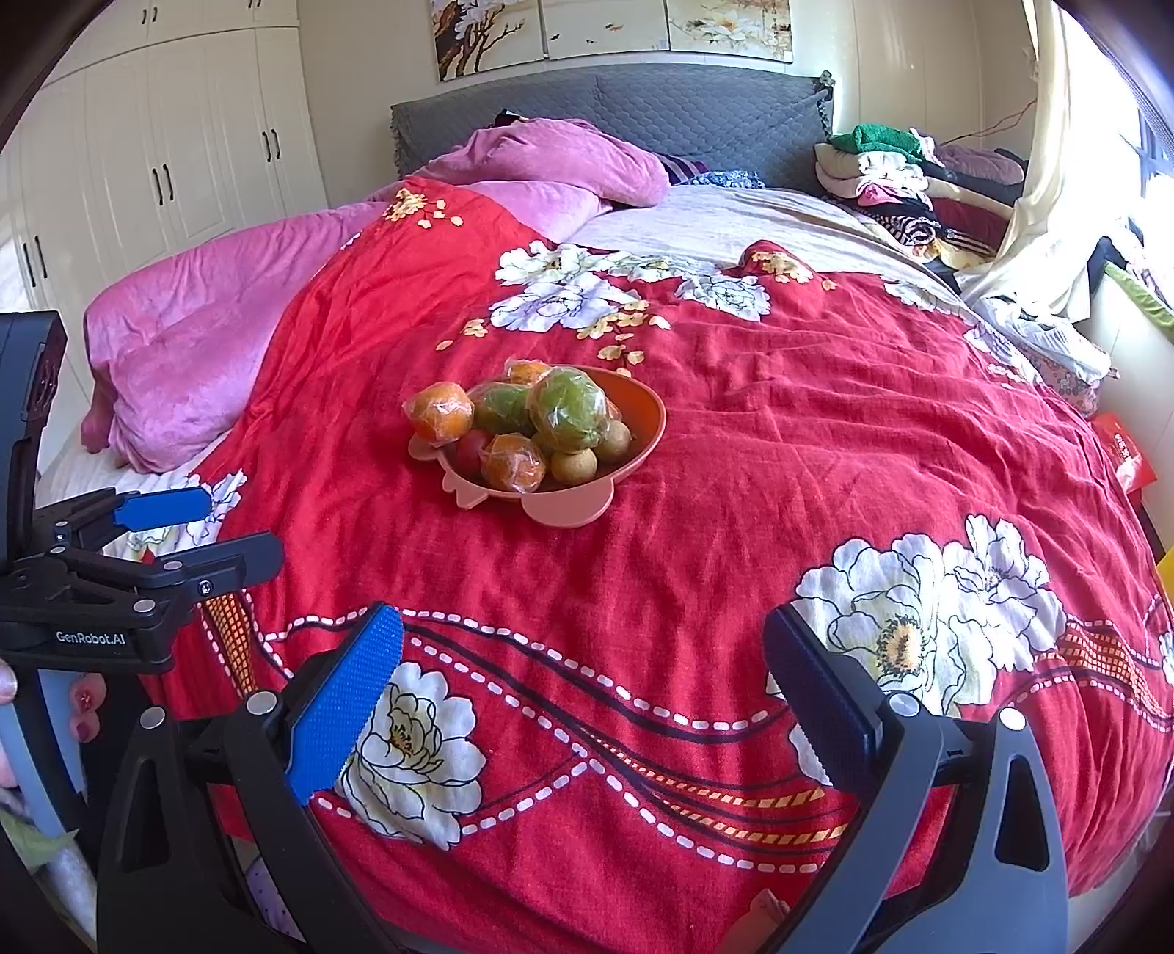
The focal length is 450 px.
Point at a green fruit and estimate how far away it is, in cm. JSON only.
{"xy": [569, 405], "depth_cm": 22.9}
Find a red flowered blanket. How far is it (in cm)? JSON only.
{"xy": [580, 763], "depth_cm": 14.8}
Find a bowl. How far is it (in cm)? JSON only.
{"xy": [564, 508], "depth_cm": 22.4}
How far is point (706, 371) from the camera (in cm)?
32.8
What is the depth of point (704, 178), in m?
1.450
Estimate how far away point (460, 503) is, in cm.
24.3
